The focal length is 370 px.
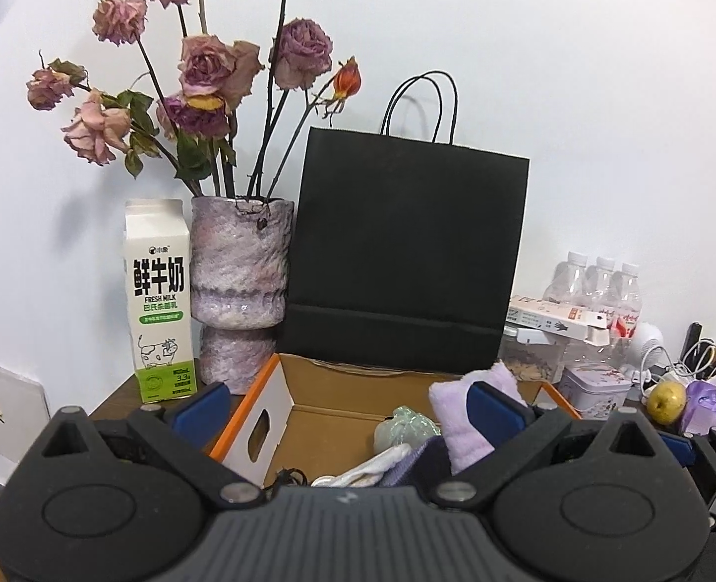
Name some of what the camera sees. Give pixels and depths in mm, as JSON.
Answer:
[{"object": "cardboard box", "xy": [272, 400], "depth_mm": 357}]

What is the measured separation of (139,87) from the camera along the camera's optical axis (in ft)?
1.452

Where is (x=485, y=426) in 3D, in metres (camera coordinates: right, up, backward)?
(0.045, -0.047, -0.118)

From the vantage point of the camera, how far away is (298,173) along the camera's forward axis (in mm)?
487

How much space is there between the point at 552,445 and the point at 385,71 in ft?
1.681

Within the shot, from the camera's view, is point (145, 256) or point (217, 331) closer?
point (145, 256)

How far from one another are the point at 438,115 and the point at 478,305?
0.889 ft

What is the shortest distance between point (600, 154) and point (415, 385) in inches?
18.57

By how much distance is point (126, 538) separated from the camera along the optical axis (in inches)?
1.56

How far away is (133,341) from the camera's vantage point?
0.353 m

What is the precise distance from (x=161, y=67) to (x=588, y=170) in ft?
2.263

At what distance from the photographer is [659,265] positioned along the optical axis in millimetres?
521

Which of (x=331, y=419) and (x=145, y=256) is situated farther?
(x=331, y=419)

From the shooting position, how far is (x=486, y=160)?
0.373 metres

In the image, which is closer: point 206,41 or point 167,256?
point 206,41

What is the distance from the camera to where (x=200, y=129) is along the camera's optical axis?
29.9 cm

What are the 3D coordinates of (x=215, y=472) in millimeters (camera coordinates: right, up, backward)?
(-29, -36, -64)

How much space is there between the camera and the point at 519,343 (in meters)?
0.443
